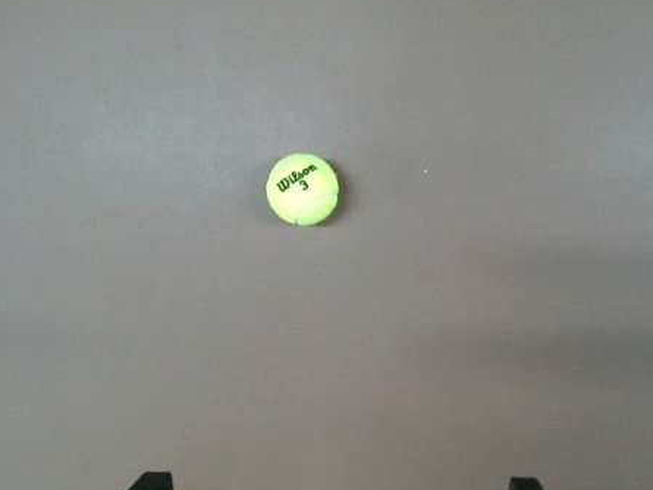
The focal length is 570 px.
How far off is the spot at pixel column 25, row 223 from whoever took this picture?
63.9 centimetres, roughly.
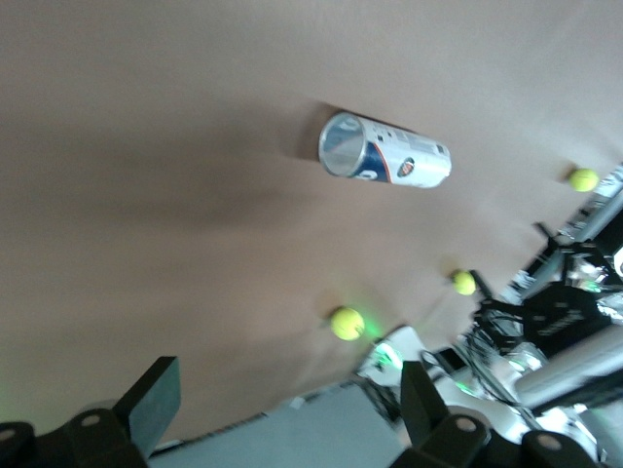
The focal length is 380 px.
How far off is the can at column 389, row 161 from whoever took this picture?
46.9 centimetres, roughly.
